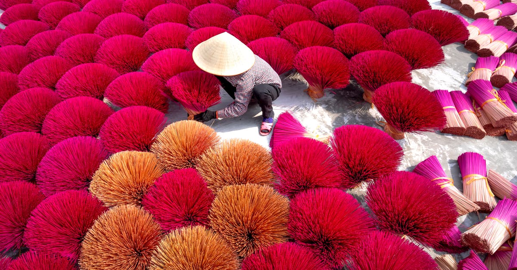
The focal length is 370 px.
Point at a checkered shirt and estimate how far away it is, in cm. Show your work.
Pixel: (247, 87)
Endpoints: (220, 118), (269, 64)
Apparent span = √((269 − 220)² + (118 − 64)²) = 73 px
Actual span ≈ 48.3 cm
Distance from the camera = focal length × actual span ÷ apparent span = 370 × 48.3 ÷ 73 = 244.8 cm
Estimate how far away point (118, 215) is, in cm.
179.9
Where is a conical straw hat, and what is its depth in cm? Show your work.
Pixel: (223, 56)
Endpoints: (192, 53), (254, 58)
Apparent span = √((254 − 192)² + (58 − 53)²) = 62 px
Actual span ≈ 39.3 cm
Distance from the camera = focal length × actual span ÷ apparent span = 370 × 39.3 ÷ 62 = 234.5 cm
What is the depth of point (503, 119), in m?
2.422
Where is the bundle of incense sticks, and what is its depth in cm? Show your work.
Pixel: (445, 184)
Endpoints: (422, 161), (472, 211)
Apparent span = √((472 − 422)² + (211 − 161)²) = 71 px
Actual span ≈ 40.5 cm
Distance from the camera = focal length × actual span ÷ apparent span = 370 × 40.5 ÷ 71 = 211.1 cm
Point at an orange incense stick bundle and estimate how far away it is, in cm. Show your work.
Pixel: (476, 180)
Endpoints: (465, 152), (487, 212)
Apparent span = √((487 − 465)² + (212 − 152)²) = 64 px
Actual span ≈ 37.4 cm
Distance from the camera = focal length × actual span ÷ apparent span = 370 × 37.4 ÷ 64 = 216.2 cm
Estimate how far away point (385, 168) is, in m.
2.051
